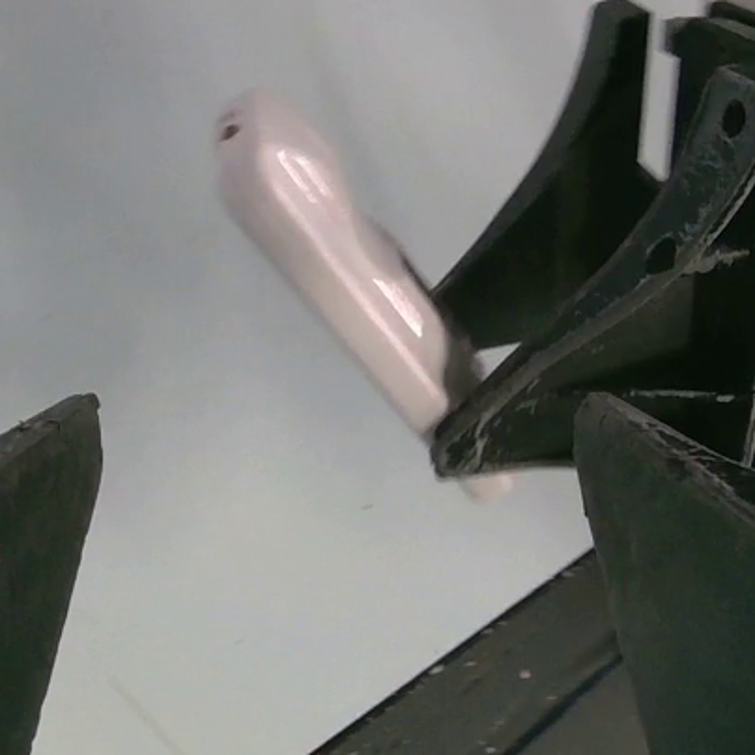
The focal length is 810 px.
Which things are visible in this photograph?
The photograph shows black gripper fingers, a glossy pale pink object, a pale surface and a dark edge or strip.
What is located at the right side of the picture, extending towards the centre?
A black robotic gripper
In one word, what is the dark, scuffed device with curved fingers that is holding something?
Gripper
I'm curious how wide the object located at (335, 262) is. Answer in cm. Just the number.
2.3
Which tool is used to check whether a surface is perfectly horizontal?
A spirit level
